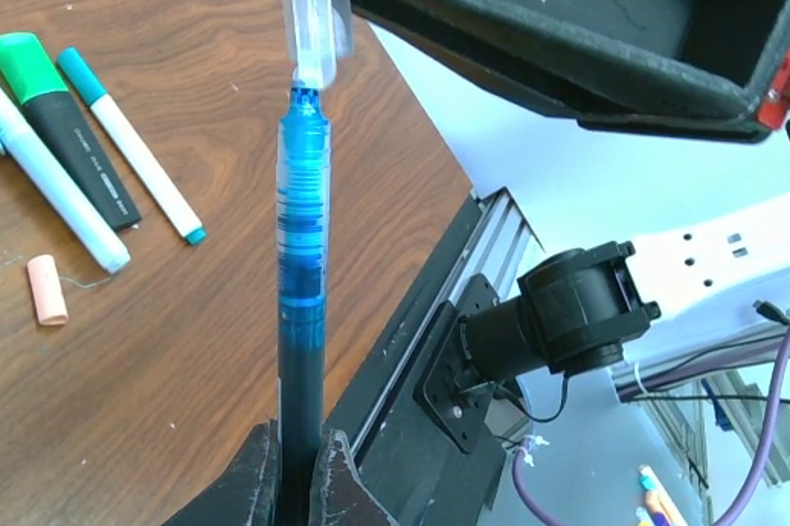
Input: Which thirds line would the green cap at x=20, y=55 have to cross the centre of the frame to reach: right or left?
Output: right
Input: If the green cap at x=20, y=55 were pushed to the right in the image, would it end up nearer the photo's centre?
Output: yes
